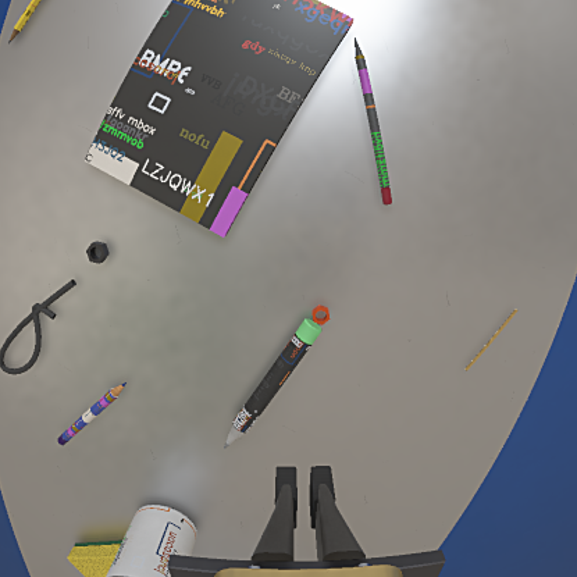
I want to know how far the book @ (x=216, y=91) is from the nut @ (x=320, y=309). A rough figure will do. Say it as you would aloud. one hundred eighty-one millimetres
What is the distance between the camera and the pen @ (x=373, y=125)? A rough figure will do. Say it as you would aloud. two hundred sixty-two millimetres
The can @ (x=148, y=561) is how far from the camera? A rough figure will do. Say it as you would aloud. two hundred eighty-nine millimetres
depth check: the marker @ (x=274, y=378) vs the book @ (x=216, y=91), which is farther the marker
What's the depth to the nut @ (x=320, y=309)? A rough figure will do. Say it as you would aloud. two hundred ninety-nine millimetres
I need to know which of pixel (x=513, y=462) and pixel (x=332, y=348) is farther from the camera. pixel (x=513, y=462)
